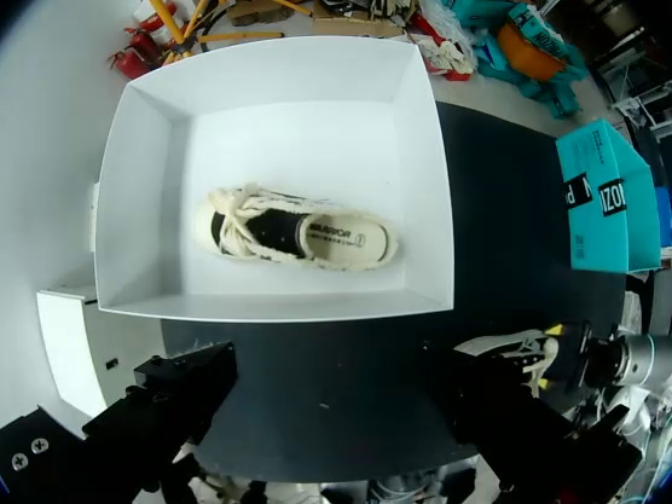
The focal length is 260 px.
pixel 401,230 depth:
35 cm.
depth of pixel 203,337:
33 cm.
viewer distance to pixel 508,222:
36 cm.
camera depth of pixel 324,288:
34 cm.
pixel 256,102 camera depth:
33 cm.
measured depth of pixel 126,156:
23 cm.
lens-to-pixel 317,348 distance:
34 cm.
